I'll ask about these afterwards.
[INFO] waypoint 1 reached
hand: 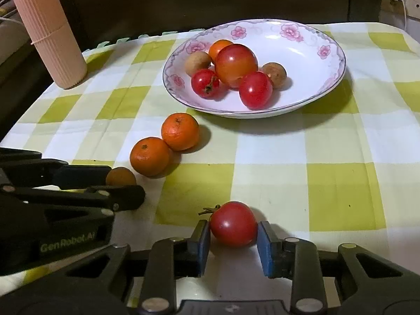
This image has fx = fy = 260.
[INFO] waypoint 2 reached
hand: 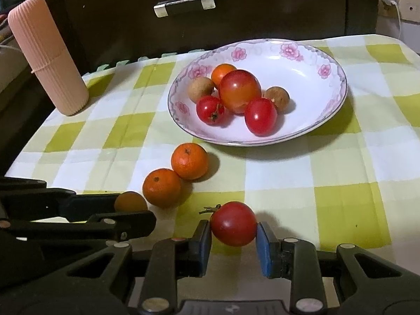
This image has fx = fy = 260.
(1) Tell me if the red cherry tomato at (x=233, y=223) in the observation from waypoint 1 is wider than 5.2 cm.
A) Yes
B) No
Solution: B
